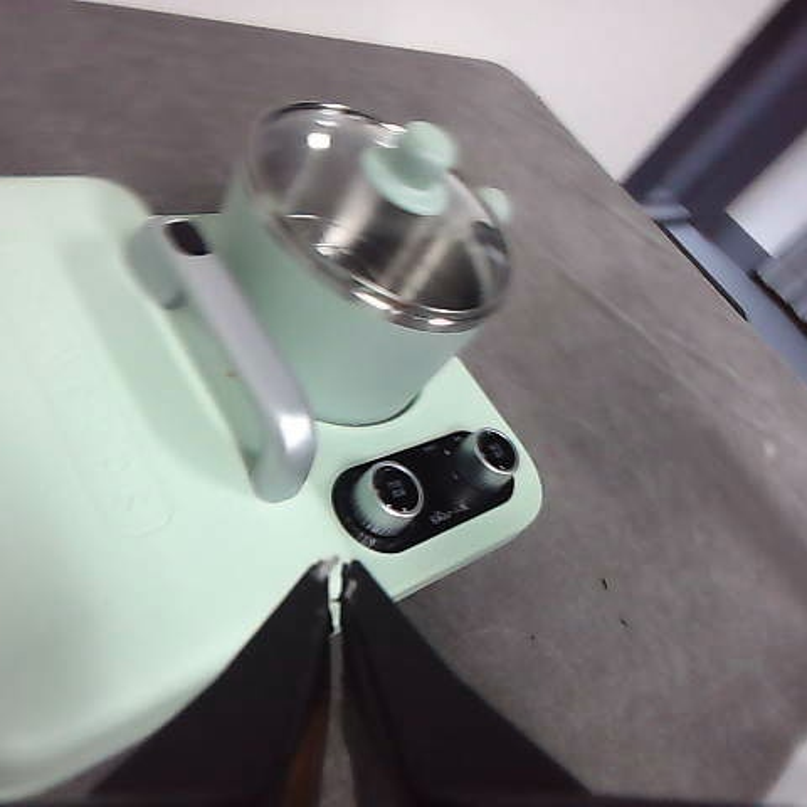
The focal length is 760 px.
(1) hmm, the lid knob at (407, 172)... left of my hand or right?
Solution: right
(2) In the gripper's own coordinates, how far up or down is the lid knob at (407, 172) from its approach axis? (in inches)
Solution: up: 1.8
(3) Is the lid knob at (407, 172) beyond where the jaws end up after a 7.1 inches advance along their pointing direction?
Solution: yes
